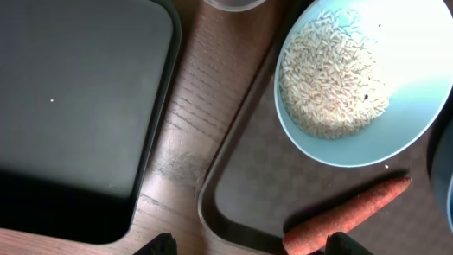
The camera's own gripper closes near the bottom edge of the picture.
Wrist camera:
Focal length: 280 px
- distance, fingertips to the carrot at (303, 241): 0.173m
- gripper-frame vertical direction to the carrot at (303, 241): down
